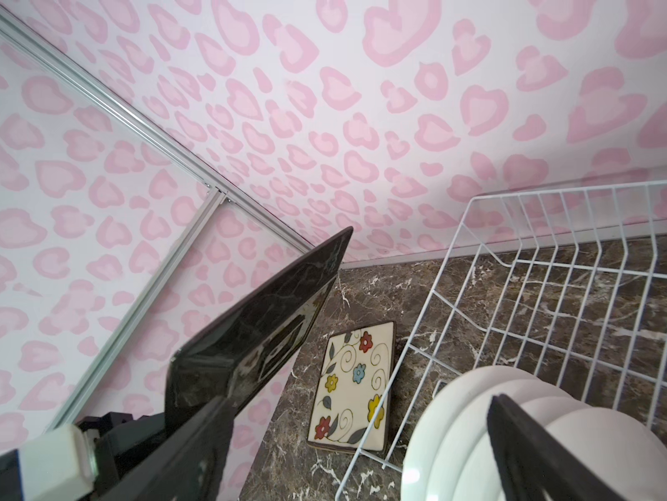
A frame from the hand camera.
How far ahead along the tool axis is the dish rack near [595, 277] from the TCP in centimetres?
Answer:
I'd say 26.5 centimeters.
Do I correct left or right to get aligned with the dish rack?
Answer:
I'm going with right.
